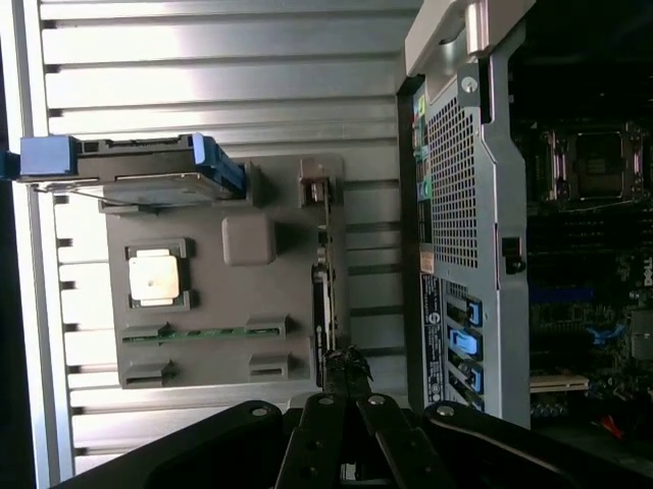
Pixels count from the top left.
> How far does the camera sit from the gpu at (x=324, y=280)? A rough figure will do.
Roughly 30 cm from the viewpoint.
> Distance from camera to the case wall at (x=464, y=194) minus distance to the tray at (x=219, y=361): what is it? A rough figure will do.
My estimate is -12 cm.
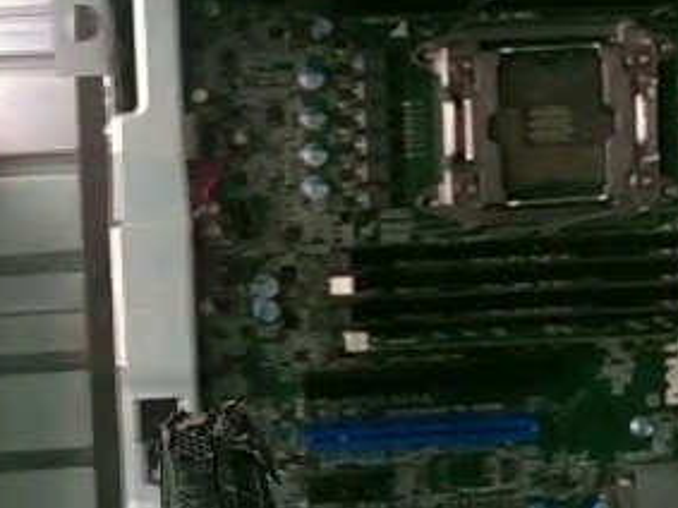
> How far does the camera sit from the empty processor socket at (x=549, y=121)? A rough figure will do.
Roughly 39 cm from the viewpoint.
